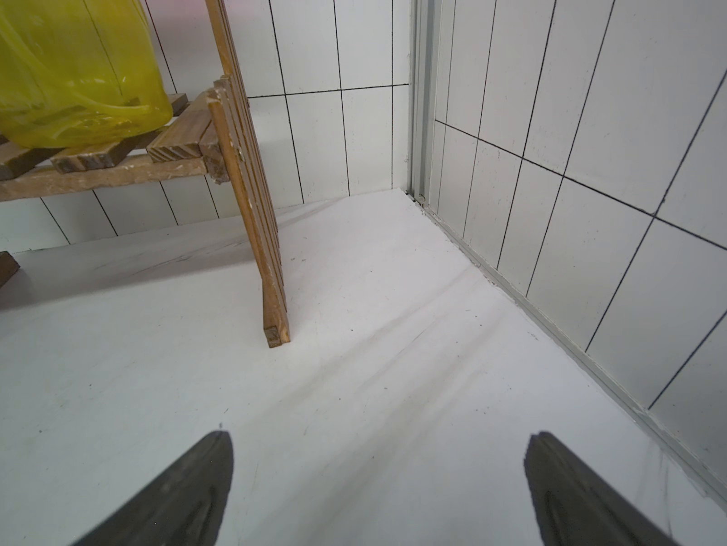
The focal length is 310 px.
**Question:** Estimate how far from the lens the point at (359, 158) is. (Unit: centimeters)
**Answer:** 49.1 cm

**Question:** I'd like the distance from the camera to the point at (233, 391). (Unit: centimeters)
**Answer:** 22.1 cm

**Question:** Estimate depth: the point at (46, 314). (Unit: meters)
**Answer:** 0.300 m

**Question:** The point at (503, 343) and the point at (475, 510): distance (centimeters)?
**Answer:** 11.6 cm

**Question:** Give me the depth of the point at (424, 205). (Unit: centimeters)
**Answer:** 52.5 cm

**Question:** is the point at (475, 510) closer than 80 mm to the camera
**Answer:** No

